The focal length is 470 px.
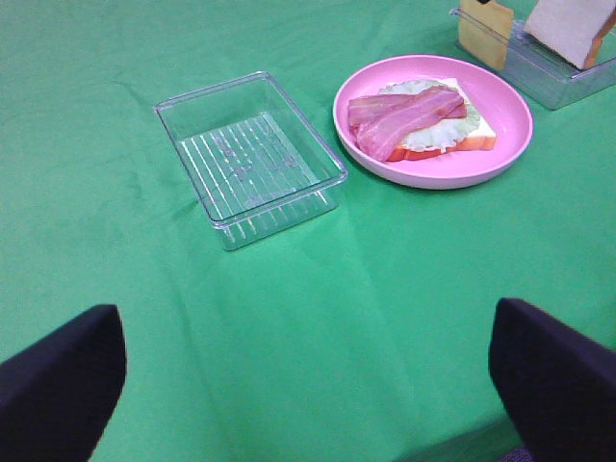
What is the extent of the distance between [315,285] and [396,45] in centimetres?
40.1

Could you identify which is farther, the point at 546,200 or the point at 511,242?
the point at 546,200

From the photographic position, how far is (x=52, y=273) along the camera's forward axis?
42.9 centimetres

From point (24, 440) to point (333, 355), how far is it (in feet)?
1.02

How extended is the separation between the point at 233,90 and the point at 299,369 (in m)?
0.32

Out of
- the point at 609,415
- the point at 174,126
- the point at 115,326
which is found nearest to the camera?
the point at 609,415

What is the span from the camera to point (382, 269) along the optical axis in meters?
0.42

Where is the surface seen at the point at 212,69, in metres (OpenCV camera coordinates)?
(-0.125, -0.186, 0.633)

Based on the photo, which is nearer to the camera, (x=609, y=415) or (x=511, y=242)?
(x=609, y=415)

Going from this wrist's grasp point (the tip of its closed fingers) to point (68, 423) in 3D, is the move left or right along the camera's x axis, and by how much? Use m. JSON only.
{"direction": "left", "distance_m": 0.047}

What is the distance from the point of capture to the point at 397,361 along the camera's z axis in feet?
1.21

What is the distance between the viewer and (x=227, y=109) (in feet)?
1.80

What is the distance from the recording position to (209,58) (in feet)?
2.14

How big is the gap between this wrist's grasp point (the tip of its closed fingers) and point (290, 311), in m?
0.28

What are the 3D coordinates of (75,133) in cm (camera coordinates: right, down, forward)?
(-26.8, -8.9, 55.5)

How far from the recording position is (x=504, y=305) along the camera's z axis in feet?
0.37

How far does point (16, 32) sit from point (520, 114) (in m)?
0.71

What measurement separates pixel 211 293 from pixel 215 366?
6.6 cm

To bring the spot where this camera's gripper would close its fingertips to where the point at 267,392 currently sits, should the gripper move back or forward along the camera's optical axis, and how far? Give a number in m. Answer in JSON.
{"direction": "forward", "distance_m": 0.235}

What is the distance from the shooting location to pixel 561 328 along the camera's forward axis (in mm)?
100

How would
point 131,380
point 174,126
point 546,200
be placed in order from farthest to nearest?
point 174,126, point 546,200, point 131,380

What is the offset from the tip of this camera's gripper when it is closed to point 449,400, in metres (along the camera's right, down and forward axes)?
(0.104, 0.107, 0.228)

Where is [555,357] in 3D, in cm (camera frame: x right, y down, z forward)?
(4.9, 2.9, 9.4)

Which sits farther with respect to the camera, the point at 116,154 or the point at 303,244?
the point at 116,154

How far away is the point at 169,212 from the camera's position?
1.550 ft

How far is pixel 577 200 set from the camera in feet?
1.54
